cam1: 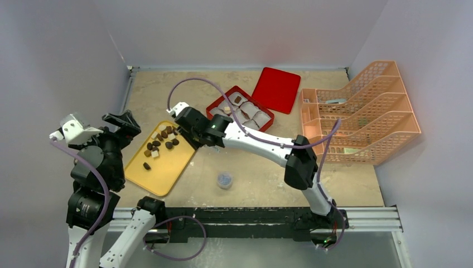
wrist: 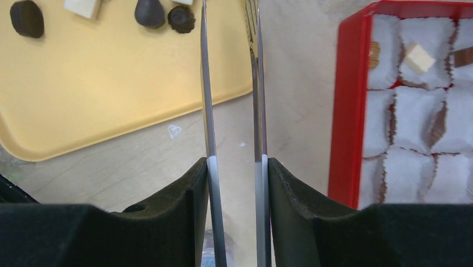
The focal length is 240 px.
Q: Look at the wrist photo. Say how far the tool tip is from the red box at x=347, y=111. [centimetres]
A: The red box at x=347, y=111 is 17.6 centimetres away.
